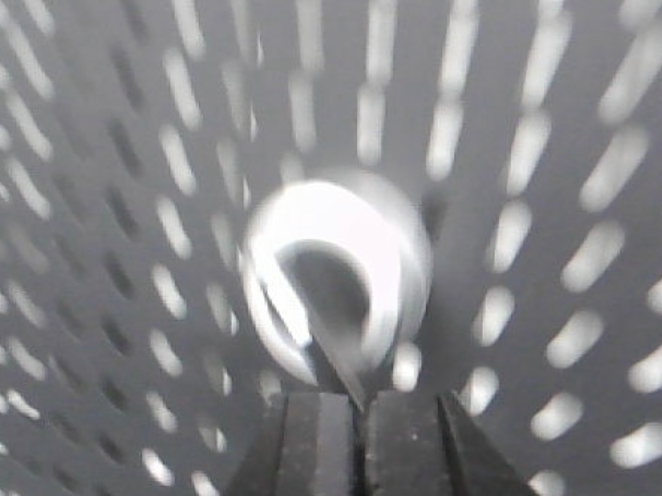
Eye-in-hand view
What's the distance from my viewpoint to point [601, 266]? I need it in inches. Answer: I'd estimate 5.4 in.
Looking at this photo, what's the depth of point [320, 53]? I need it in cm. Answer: About 14.9 cm from the camera.
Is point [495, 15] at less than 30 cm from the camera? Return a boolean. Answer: true
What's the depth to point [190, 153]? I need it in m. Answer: I'd say 0.168 m.
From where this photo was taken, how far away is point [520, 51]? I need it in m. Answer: 0.132 m or so.
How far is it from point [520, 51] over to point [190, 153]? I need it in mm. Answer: The distance is about 76 mm.
